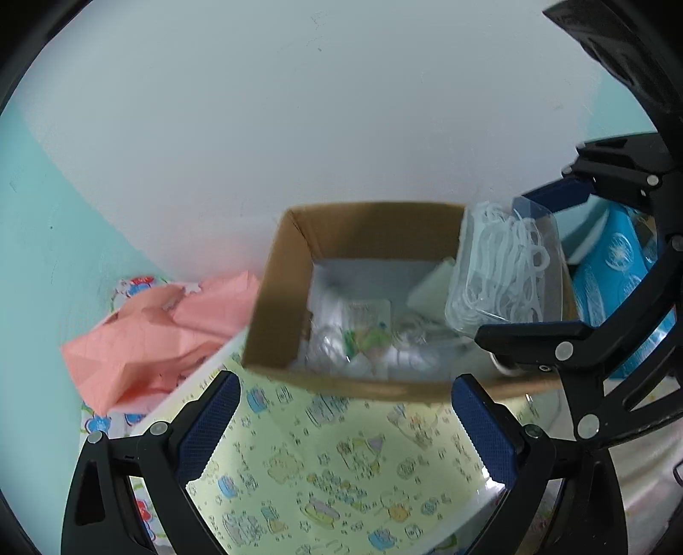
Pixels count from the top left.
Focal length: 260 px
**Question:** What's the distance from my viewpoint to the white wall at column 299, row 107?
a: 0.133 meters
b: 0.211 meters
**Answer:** b

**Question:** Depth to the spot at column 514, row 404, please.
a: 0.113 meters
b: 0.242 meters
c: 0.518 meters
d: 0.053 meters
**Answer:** b

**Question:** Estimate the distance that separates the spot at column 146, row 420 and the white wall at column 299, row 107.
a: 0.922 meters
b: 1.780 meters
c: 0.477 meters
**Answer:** c

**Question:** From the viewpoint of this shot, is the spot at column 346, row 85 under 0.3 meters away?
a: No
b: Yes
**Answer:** b

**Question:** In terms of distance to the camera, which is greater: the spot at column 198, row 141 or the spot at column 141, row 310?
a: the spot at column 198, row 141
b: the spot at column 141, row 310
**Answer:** b

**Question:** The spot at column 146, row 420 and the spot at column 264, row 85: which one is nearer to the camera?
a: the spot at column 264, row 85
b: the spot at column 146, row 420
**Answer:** a

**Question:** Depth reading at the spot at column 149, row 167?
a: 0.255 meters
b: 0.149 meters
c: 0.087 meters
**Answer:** a

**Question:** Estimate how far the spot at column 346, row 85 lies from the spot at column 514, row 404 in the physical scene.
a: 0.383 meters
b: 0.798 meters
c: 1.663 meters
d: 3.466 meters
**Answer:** a

